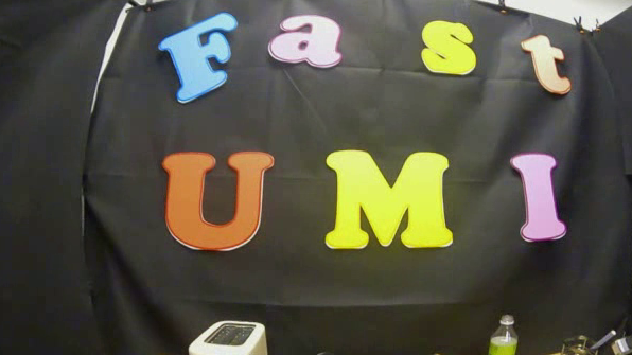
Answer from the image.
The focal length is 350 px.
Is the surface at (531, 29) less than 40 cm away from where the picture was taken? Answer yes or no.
no
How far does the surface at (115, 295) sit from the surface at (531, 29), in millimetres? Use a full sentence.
Measured in 3D, the distance from the surface at (531, 29) to the surface at (115, 295) is 1729 mm.
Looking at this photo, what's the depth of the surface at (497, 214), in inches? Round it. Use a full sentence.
From where the picture was taken, the surface at (497, 214) is about 33 in away.
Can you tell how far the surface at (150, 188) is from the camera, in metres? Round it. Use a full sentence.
The z-distance from the camera to the surface at (150, 188) is 0.87 m.
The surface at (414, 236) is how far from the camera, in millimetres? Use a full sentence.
The camera sees the surface at (414, 236) at a depth of 855 mm.
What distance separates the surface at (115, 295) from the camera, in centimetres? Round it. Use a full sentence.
Along the camera's viewing axis, the surface at (115, 295) is 78 cm out.
